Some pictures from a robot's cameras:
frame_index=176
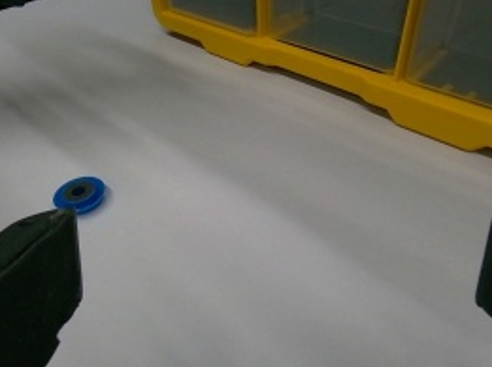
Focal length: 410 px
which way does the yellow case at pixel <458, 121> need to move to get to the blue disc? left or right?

Left.

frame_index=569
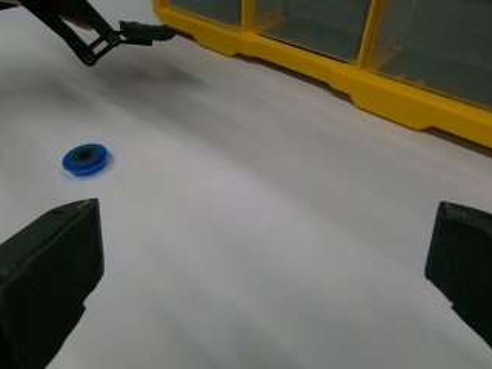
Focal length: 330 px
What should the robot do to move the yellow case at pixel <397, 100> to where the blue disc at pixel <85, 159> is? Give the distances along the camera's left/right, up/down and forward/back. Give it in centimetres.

21.6 centimetres left, 4.3 centimetres down and 1.8 centimetres back.

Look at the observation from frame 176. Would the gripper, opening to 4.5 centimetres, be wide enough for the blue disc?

Yes.

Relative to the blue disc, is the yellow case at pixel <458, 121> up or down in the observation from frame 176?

Up.

